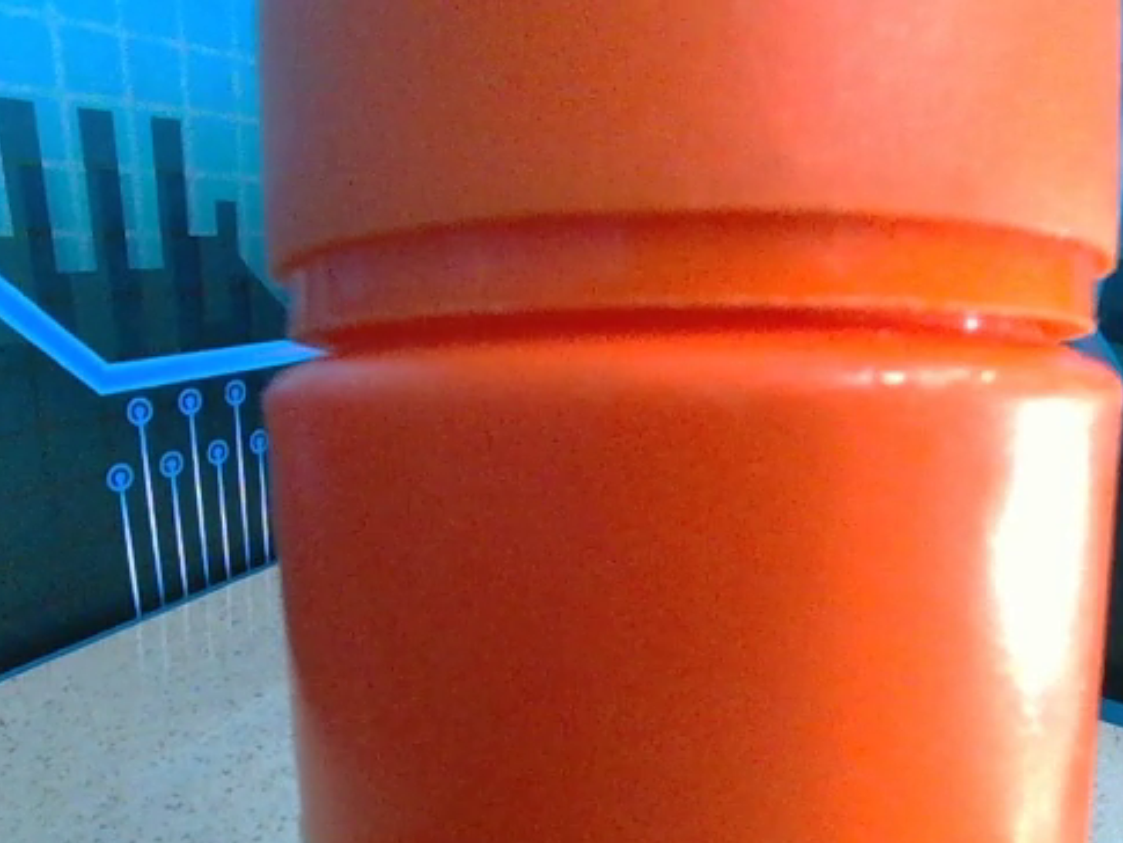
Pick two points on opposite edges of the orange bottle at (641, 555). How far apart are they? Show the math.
Real size ≈ 4.9 cm
Edges: (283, 555), (1107, 555)
Apparent size = 1107 − 283 = 824 px
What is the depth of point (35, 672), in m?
0.505
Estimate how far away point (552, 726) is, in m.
0.045
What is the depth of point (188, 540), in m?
0.620
